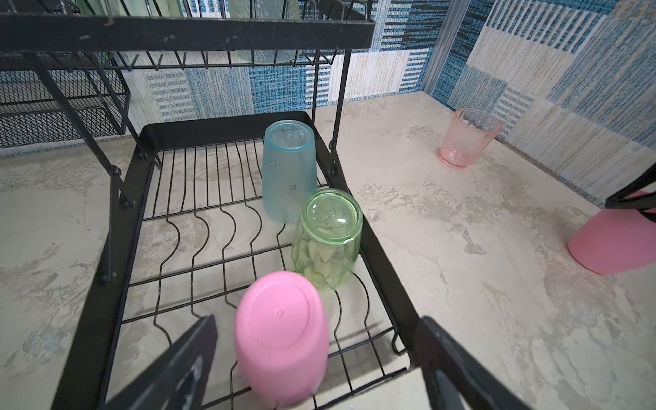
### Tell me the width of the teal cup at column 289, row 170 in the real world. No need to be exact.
about 7 centimeters

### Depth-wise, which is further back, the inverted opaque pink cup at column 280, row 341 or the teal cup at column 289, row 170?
the teal cup

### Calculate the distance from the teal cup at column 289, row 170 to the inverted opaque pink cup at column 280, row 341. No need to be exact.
about 17 centimeters

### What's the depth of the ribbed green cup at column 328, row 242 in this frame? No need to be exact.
about 21 centimeters

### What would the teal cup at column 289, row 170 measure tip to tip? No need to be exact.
about 13 centimeters

